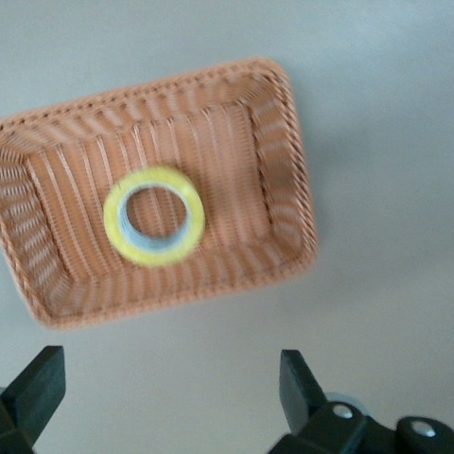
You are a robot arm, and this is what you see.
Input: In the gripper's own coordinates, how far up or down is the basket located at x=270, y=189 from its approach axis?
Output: 0.088 m up
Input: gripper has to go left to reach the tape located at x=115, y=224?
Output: Yep
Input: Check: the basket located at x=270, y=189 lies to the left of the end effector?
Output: Nope
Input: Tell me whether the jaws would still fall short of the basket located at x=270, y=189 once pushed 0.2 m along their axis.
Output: Yep
